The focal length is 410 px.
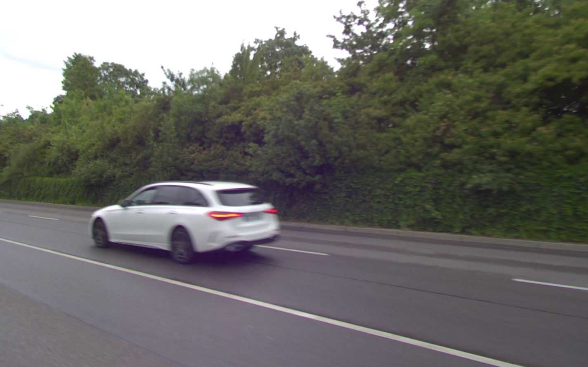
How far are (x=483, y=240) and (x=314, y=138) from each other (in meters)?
5.05

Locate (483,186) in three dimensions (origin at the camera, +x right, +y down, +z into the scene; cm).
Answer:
(440, 5, 1016)

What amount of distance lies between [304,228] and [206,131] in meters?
11.7

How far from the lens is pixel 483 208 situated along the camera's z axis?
10156 millimetres

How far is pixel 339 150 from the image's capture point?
12441 millimetres

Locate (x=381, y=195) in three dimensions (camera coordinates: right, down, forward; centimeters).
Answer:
(239, 33, 1170)

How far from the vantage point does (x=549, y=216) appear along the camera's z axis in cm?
942

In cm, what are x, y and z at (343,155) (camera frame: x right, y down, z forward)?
(148, -83, 1279)

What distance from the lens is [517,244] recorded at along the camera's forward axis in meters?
9.23

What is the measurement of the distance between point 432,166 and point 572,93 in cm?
347

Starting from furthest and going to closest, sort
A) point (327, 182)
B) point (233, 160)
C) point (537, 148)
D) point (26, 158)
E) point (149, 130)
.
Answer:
point (26, 158) > point (149, 130) > point (233, 160) > point (327, 182) > point (537, 148)

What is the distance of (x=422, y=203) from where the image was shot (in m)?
10.9

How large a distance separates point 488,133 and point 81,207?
61.2 feet

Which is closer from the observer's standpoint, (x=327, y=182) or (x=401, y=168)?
(x=401, y=168)

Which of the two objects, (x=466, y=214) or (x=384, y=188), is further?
(x=384, y=188)

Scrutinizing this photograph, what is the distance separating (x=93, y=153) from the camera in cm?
2157

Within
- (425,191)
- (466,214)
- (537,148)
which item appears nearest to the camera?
(537,148)

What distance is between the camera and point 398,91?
12897 mm

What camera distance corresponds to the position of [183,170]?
16.2 m

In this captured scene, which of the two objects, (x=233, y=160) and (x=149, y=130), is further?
(x=149, y=130)

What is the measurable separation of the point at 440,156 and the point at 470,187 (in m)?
1.09

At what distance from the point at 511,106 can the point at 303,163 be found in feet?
18.6

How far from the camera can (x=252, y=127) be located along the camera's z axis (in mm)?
14889
